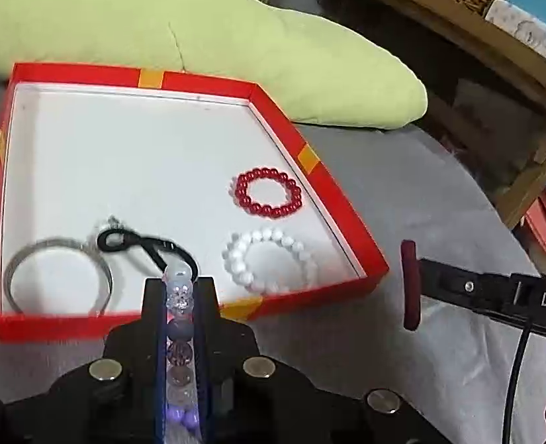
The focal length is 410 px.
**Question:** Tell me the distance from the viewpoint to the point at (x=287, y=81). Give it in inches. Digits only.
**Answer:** 18.0

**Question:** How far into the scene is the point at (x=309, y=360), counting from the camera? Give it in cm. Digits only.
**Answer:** 24.8

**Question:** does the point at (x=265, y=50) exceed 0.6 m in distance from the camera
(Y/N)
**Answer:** N

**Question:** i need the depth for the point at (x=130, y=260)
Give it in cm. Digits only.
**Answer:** 24.3

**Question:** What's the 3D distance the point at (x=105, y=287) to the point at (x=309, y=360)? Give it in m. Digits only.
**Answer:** 0.134

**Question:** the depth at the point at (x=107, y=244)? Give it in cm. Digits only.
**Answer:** 23.8

